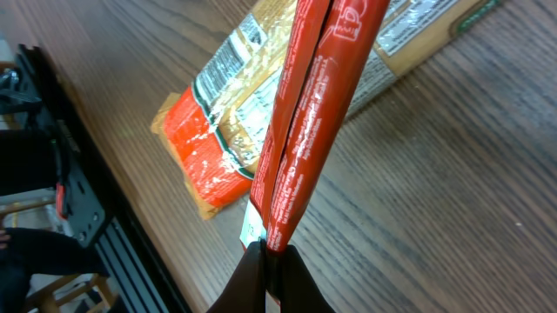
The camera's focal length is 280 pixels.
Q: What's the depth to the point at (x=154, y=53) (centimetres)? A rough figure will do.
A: about 24 cm
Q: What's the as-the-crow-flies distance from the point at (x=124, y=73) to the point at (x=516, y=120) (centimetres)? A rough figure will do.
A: about 30 cm
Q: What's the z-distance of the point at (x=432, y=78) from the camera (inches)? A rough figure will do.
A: about 6 in
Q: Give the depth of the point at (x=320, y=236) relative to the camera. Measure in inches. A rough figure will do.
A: about 7 in
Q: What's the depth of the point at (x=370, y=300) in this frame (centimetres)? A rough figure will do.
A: about 17 cm
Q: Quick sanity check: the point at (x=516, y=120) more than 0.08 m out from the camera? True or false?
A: true
